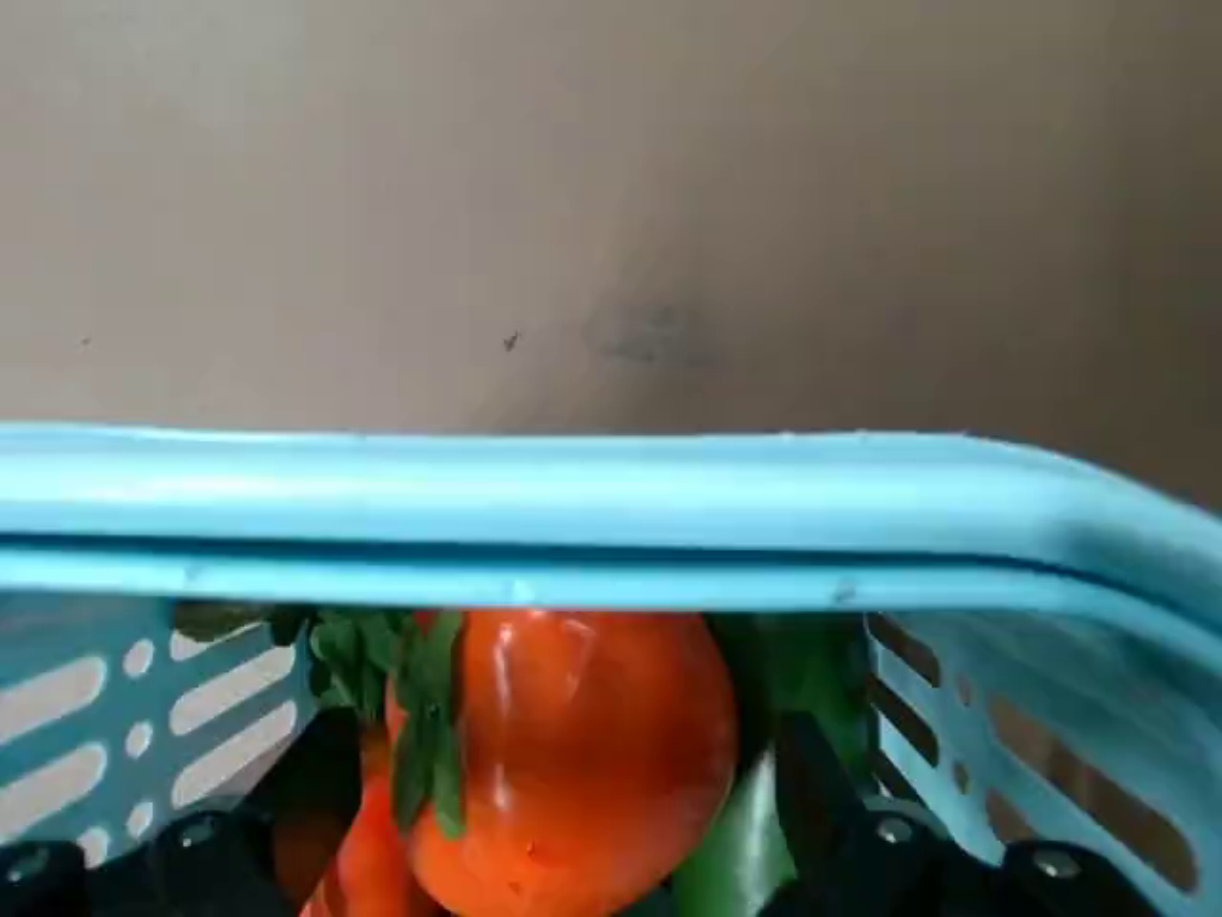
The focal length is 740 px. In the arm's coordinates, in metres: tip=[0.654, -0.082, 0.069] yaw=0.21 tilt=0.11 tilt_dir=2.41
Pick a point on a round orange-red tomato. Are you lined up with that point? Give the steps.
Round orange-red tomato: at (566, 749)
Going straight down, the gripper lands at: (573, 720)
Error right in the image ~ 0.000 m
Error up in the image ~ 0.001 m
Image right, in the arm's axes = (cos(yaw), sin(yaw)) = (cos(0.21), sin(0.21)) = (0.978, 0.208)
Image up, in the arm's axes = (-sin(yaw), cos(yaw)) = (-0.208, 0.978)
Move = error right * image right + error up * image up = 0.000 * (0.978, 0.208) + 0.001 * (-0.208, 0.978) = (0.000, 0.001) m
Goal = tip + move = (0.654, -0.082) + (0.000, 0.001) = (0.654, -0.081) m
Distance to move = sqrt(0.000**2 + 0.001**2) = 0.001 m
Lined up (within 0.02 m)? 0.001 < 0.02, so yes
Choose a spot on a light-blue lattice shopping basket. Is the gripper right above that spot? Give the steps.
Light-blue lattice shopping basket: at (573, 514)
Going straight down, the gripper lands at: (573, 720)
Error right in the image ~ 0.011 m
Error up in the image ~ 0.053 m
Image right, in the arm's axes = (cos(yaw), sin(yaw)) = (cos(0.21), sin(0.21)) = (0.978, 0.208)
Image up, in the arm's axes = (-sin(yaw), cos(yaw)) = (-0.208, 0.978)
Move = error right * image right + error up * image up = 0.011 * (0.978, 0.208) + 0.053 * (-0.208, 0.978) = (0.000, 0.054) m
Goal = tip + move = (0.654, -0.082) + (0.000, 0.054) = (0.654, -0.028) m
Distance to move = sqrt(0.000**2 + 0.054**2) = 0.054 m
Lined up (within 0.02 m)? 0.054 >= 0.02, so no
